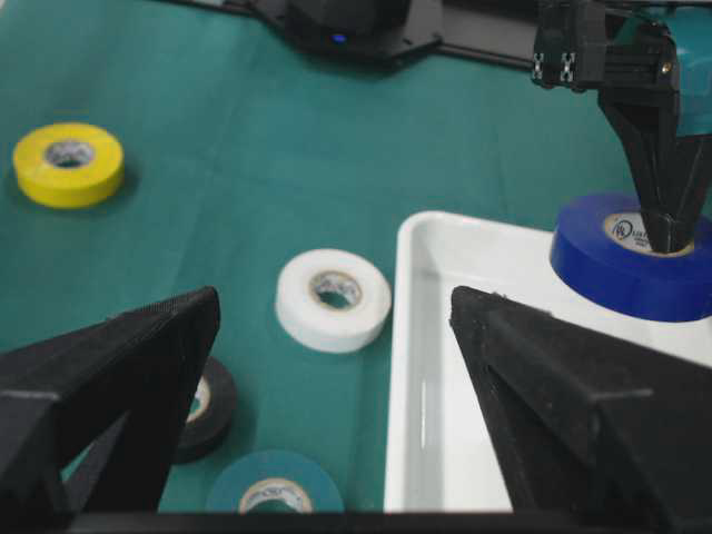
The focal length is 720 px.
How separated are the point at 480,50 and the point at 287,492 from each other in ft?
1.767

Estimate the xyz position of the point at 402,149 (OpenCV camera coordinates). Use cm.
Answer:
(4.3, -11.0, 62.2)

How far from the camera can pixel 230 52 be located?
680 millimetres

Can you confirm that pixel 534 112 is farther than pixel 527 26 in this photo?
No

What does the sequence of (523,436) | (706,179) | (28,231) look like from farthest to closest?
(28,231) > (706,179) > (523,436)

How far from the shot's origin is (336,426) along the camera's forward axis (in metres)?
0.421

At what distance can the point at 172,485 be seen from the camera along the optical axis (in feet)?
1.244

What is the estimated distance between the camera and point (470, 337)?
146 mm

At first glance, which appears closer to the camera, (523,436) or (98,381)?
(98,381)

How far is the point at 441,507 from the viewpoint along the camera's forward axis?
15.62 inches

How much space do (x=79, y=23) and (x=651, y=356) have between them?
68.7cm

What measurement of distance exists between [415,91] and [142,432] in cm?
60.9

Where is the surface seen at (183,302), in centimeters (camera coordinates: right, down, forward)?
(-3.1, 0.5, 13.3)

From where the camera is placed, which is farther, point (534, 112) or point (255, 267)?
point (534, 112)

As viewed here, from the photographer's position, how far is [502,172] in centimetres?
62.4

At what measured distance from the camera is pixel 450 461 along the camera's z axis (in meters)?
0.417

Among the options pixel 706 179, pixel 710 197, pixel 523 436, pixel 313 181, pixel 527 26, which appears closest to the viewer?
pixel 523 436

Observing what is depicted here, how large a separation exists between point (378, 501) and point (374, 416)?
5.4 cm

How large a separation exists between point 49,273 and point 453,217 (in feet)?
0.888

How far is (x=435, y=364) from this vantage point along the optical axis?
1.522 ft

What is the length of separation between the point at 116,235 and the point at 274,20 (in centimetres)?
31.0

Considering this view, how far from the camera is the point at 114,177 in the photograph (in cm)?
51.5

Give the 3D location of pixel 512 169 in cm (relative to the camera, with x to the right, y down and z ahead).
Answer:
(13.9, -9.4, 62.9)
